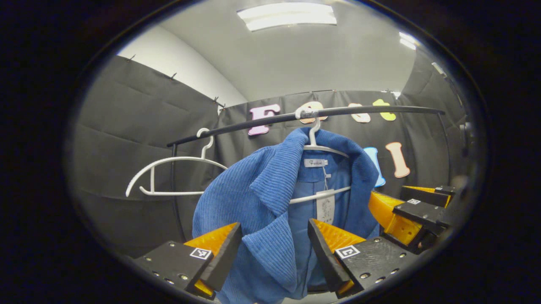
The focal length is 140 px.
- Please compute the straight-line distance between point (348, 202) and point (250, 209). [m] Leave out the unit.
= 0.208
- Please compute the straight-line distance between point (195, 126) and point (335, 135). [m] Leave out the unit.
= 1.140
- Please compute the straight-line distance between point (294, 135) and point (321, 107). [m] Leave out the unit.
= 0.978
- For this image, is the camera closer to point (195, 126) or not, when compared with point (348, 202)?
= no
- which one is more distant point (321, 107) or point (294, 135)
= point (321, 107)
